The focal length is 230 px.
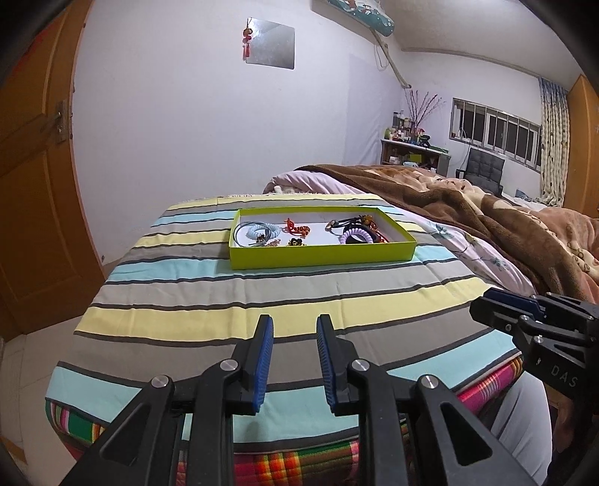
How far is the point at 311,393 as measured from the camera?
16.0 cm

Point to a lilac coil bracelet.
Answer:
[359, 236]

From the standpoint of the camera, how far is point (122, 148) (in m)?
0.871

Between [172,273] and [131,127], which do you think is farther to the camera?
[131,127]

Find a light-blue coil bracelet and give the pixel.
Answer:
(261,232)

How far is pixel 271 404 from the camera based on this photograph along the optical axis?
0.493 feet

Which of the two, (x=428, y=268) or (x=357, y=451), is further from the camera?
(x=428, y=268)

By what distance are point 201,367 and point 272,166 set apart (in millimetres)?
1592

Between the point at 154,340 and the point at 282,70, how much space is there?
5.714 ft

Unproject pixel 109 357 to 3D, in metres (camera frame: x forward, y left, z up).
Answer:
(0.160, 0.190, -0.098)

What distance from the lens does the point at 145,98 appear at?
80.3 cm

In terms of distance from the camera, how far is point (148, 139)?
0.944 meters

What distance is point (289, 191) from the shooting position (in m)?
0.854

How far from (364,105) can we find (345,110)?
313 millimetres

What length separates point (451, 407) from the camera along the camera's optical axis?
0.163ft

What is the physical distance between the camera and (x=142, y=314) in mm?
218

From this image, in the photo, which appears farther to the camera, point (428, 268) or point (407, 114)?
point (407, 114)

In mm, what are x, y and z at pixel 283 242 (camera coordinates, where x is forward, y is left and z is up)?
(368, 22, 31)

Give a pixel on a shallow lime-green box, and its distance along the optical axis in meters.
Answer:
[321, 257], 0.309 meters

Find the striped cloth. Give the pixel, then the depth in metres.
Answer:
(261, 292), 0.268 metres

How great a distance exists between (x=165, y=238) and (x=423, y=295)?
0.434 m
